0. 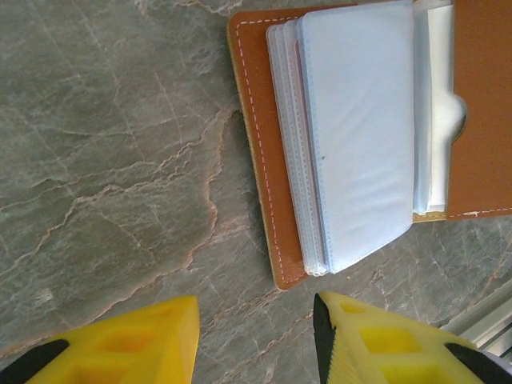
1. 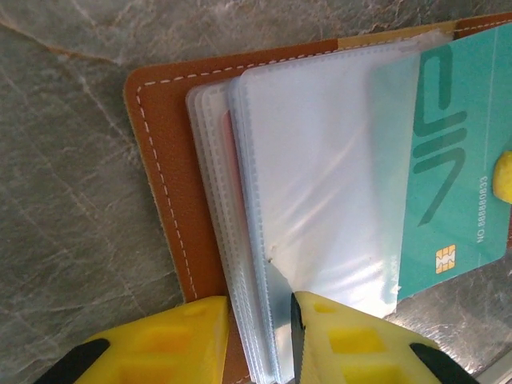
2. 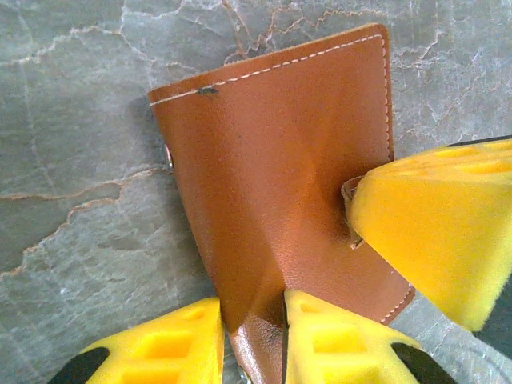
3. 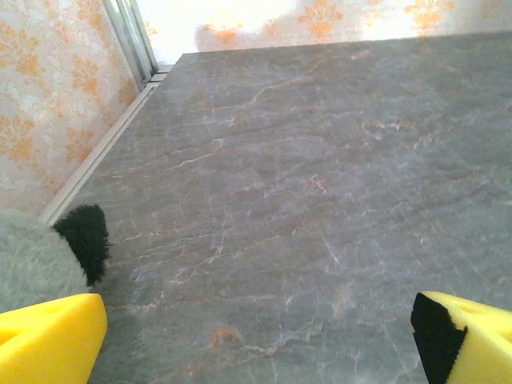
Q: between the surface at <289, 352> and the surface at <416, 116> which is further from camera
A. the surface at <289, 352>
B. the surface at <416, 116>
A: B
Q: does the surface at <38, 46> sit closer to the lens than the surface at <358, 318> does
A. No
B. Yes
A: A
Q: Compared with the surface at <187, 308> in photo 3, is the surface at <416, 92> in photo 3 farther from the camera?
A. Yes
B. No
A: A
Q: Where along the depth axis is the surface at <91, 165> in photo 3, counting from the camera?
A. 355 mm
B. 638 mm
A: A
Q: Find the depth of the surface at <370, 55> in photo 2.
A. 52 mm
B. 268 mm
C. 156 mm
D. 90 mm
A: D
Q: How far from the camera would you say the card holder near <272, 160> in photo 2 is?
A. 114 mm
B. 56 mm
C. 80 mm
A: C
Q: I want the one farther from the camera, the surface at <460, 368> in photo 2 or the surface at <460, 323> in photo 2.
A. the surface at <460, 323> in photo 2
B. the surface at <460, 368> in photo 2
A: B
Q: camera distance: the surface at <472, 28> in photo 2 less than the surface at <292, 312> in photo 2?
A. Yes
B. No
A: B
